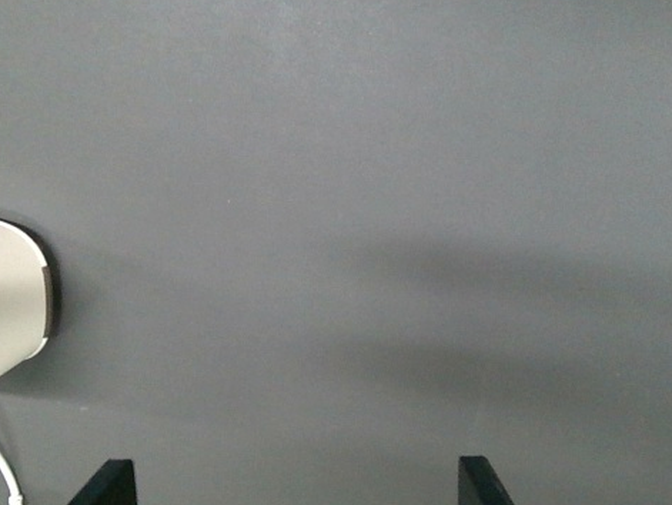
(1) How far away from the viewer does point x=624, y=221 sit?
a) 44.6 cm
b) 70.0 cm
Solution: a) 44.6 cm
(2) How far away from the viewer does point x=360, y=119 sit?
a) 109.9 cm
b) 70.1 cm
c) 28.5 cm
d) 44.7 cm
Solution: d) 44.7 cm
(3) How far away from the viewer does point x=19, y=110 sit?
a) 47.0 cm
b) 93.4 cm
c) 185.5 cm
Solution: a) 47.0 cm
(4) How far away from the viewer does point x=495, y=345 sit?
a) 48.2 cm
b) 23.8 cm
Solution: a) 48.2 cm
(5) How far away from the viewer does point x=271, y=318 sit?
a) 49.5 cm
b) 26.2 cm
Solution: a) 49.5 cm
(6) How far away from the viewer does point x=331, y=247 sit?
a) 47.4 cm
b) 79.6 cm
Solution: a) 47.4 cm
